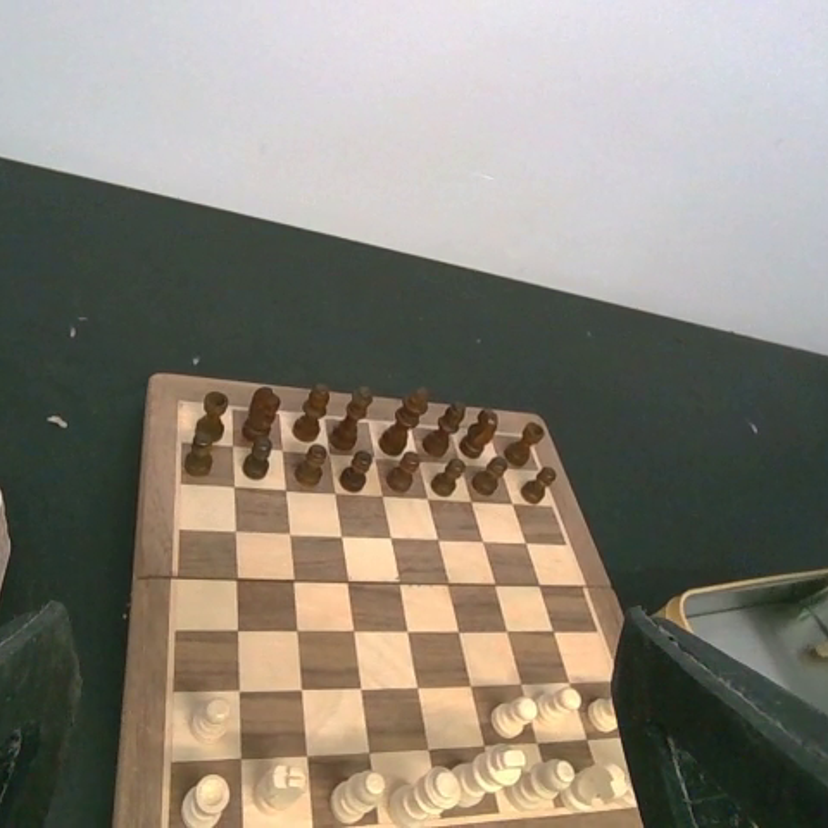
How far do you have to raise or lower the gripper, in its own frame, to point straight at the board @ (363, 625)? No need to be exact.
The gripper should go 7 inches down.
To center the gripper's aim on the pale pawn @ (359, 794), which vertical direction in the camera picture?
It's down.
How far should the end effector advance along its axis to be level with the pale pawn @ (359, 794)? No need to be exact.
About 4 inches along the axis.
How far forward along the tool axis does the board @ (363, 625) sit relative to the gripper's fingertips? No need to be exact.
Estimated 8 inches.
